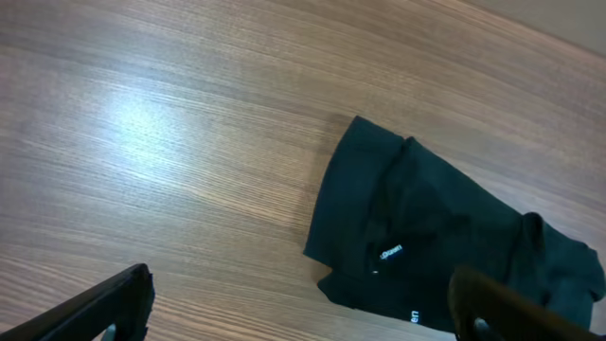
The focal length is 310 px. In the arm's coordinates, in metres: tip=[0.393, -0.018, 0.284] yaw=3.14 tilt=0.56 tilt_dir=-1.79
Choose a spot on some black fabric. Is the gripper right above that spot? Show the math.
Black fabric: at (401, 205)
Spot straight below the gripper: (270, 217)
Error right in the picture ≈ 0.158 m
Error up in the picture ≈ 0.018 m
Picture right, in the arm's axes = (cos(yaw), sin(yaw)) = (cos(3.14), sin(3.14)) = (-1.000, 0.002)
Picture up, in the arm's axes = (-sin(yaw), cos(yaw)) = (-0.002, -1.000)
Move = error right × picture right + error up × picture up = 0.158 × (-1.000, 0.002) + 0.018 × (-0.002, -1.000) = (-0.158, -0.018) m
New position = tip + move = (0.393, -0.018) + (-0.158, -0.018) = (0.235, -0.036) m
Distance to move = √((-0.158)² + (-0.018)²) = 0.159 m
Lined up (within 0.02 m)? 0.159 ≥ 0.02, so no
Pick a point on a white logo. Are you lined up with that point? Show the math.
White logo: at (396, 249)
Spot straight below the gripper: (270, 217)
Error right in the picture ≈ 0.154 m
Error up in the picture ≈ -0.037 m
Picture right, in the arm's axes = (cos(yaw), sin(yaw)) = (cos(3.14), sin(3.14)) = (-1.000, 0.002)
Picture up, in the arm's axes = (-sin(yaw), cos(yaw)) = (-0.002, -1.000)
Move = error right × picture right + error up × picture up = 0.154 × (-1.000, 0.002) + (-0.037) × (-0.002, -1.000) = (-0.154, 0.037) m
New position = tip + move = (0.393, -0.018) + (-0.154, 0.037) = (0.239, 0.019) m
Distance to move = √((-0.154)² + 0.037²) = 0.158 m
Lined up (within 0.02 m)? 0.158 ≥ 0.02, so no
